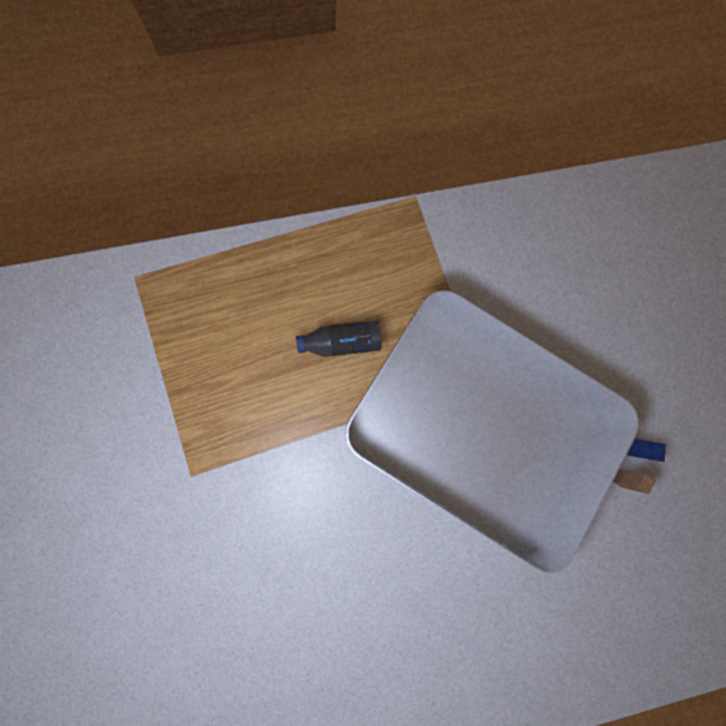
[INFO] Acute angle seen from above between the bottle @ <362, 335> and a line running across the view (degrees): 7 deg
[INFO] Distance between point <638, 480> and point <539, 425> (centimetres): 17 centimeters
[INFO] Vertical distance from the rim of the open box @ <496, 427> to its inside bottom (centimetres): 9 centimeters
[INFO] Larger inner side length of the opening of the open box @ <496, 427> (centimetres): 39 centimeters
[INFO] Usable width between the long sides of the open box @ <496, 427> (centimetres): 29 centimeters
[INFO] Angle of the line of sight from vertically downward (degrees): 8 deg
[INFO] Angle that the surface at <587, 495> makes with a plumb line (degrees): 0 deg
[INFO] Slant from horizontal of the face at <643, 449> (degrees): 0 deg
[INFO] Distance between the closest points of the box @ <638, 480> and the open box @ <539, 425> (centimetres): 6 centimeters
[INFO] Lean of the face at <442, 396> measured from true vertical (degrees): 90 deg
